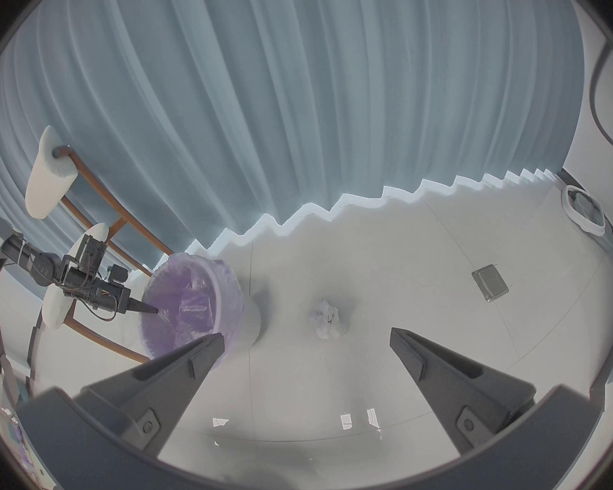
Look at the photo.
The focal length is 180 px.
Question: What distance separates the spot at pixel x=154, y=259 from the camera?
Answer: ~80.8 cm.

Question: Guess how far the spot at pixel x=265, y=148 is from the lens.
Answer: ~56.9 cm.

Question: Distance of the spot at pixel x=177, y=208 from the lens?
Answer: ~62.9 cm.

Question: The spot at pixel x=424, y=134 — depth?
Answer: ~54.6 cm.

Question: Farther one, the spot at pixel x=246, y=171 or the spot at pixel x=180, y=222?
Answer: The spot at pixel x=180, y=222.

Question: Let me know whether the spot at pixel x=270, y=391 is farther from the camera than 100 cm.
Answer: Nope.

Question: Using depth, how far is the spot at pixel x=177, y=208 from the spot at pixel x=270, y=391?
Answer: ~72.1 cm.

